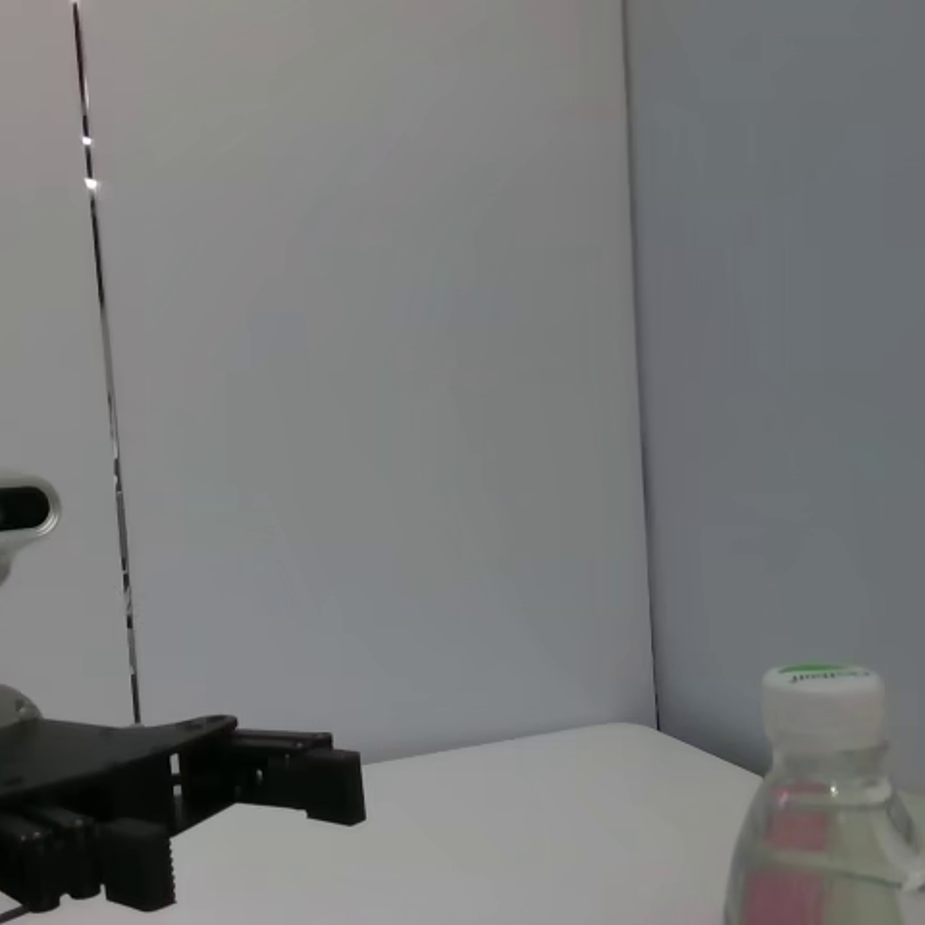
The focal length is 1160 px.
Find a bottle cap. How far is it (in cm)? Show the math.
Location: (821, 708)
Edge pixels: (764, 709), (883, 709)
Size in pixels = 883 − 764 = 119 px
True size ≈ 3.0 cm
Depth = focal length × true size / size in pixels = 1160 × 3.0 / 119 = 29.2 cm
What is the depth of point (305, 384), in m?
0.843
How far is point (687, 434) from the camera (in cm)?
87.1
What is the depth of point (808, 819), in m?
0.314
